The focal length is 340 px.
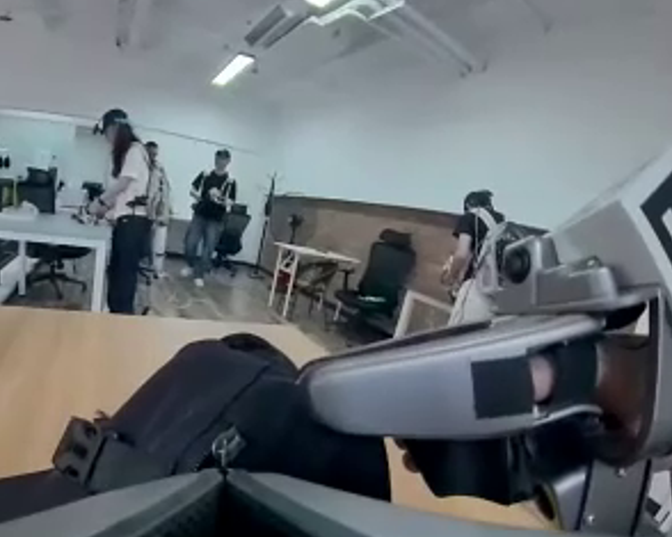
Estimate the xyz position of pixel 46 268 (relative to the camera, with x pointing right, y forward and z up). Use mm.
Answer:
(-2727, 2541, 66)

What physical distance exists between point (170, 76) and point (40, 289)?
12.615 feet

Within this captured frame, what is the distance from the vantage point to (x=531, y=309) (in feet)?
0.52

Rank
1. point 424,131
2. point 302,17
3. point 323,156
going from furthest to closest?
point 323,156, point 424,131, point 302,17

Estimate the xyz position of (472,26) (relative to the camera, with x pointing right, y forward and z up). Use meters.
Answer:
(1.377, 3.005, 2.206)

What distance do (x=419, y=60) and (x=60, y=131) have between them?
16.151 ft

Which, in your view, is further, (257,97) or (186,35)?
(257,97)

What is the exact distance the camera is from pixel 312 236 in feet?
15.71

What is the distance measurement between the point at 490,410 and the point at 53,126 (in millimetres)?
5978

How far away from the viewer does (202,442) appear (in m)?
0.10

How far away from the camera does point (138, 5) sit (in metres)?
3.11

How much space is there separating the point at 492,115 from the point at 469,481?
3.59 m

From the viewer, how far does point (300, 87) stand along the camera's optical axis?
205.93 inches

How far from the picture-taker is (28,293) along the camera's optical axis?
7.044 feet

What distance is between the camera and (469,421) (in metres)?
0.11

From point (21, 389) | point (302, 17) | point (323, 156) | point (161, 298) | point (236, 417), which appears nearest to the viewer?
point (236, 417)

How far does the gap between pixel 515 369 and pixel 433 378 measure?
0.03 meters

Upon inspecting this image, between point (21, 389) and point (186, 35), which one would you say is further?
point (186, 35)

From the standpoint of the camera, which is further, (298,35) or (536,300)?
(298,35)

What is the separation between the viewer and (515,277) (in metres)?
0.17

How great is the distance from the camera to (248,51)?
3.73 meters

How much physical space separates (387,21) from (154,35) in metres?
3.43

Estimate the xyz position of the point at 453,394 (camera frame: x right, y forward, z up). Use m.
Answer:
(0.038, 0.108, -0.038)
